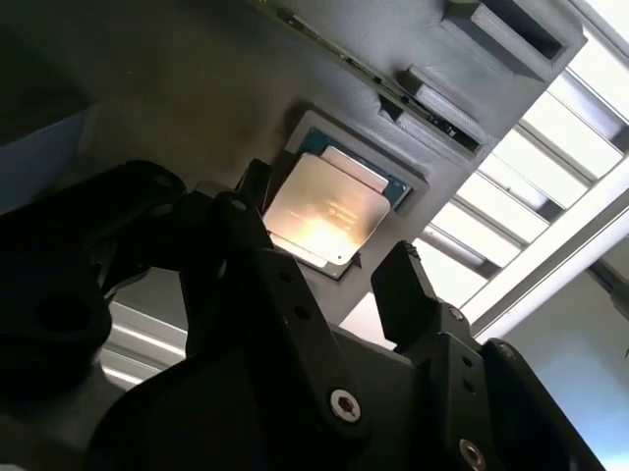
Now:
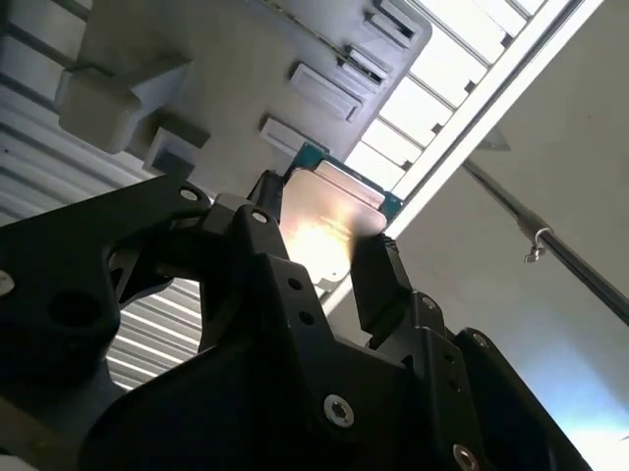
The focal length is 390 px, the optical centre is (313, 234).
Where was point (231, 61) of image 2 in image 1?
[172, 106]
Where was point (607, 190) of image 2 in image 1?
out of view
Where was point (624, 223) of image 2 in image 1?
out of view
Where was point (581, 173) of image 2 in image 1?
hidden
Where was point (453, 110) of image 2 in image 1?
[587, 181]
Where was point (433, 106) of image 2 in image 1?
[553, 176]
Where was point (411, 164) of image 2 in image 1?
[499, 267]
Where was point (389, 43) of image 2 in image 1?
[488, 65]
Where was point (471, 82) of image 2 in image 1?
out of view
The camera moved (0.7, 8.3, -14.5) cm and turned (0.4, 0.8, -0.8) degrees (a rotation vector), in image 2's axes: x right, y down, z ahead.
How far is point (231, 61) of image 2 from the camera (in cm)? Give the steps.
Same point in image 1: (172, 106)
Lens distortion: small
With the camera's turn undone = (172, 106) rotated by (-0.4, -0.8, 0.8) degrees = (168, 106)
Shift in x = 168 - 231 = -63 px
Pixels from centre = 168 - 313 = -145 px
Depth = (focal length * move right - pixels from centre * move ahead) / shift = (390 * 0.7 - (-145) * (-14.5)) / (-63) = (273 - 2102.5) / (-63) = -1829.5 / (-63) = 29.0 cm
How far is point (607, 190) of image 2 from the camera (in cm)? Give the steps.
Same point in image 1: out of view, so can't triangulate
Depth by eye ≈ 128.7 cm
